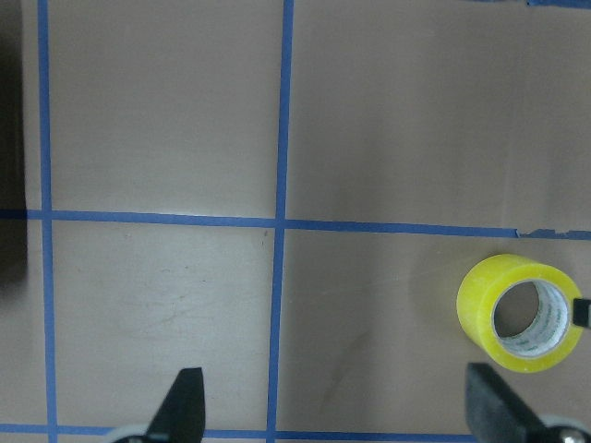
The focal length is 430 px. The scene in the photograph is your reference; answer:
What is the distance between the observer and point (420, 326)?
18.50 inches

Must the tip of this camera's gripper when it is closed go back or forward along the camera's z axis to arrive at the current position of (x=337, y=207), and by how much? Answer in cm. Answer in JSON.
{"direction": "forward", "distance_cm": 28.8}

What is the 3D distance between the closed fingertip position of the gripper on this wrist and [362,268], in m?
0.303

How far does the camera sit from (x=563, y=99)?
0.441 meters

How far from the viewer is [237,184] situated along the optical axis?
1.447ft

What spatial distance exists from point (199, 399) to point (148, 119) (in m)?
0.350

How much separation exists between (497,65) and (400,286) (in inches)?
9.79

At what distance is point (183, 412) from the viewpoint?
122mm

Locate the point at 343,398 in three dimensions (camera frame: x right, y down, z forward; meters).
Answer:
(0.050, 0.198, 0.477)

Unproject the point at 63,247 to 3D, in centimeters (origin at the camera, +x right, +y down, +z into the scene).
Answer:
(-24.5, 2.8, 44.3)

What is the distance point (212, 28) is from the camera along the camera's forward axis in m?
0.420

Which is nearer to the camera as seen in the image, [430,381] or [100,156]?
[100,156]

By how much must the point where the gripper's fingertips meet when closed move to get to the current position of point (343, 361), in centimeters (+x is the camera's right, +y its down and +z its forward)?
(3.6, 9.7, 31.0)

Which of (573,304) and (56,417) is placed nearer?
(573,304)

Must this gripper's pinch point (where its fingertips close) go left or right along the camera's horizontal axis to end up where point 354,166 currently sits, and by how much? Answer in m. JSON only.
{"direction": "right", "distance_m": 0.045}

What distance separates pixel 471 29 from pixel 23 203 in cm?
48.7

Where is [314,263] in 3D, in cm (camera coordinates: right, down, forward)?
(1.6, 4.6, 45.5)

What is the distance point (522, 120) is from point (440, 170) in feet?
0.324

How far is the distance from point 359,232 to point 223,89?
0.665 ft

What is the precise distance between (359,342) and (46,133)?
15.40 inches

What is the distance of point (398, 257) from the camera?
458 mm

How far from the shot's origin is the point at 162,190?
0.439m

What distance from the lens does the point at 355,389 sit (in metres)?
0.476

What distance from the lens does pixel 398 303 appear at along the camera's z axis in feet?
1.526
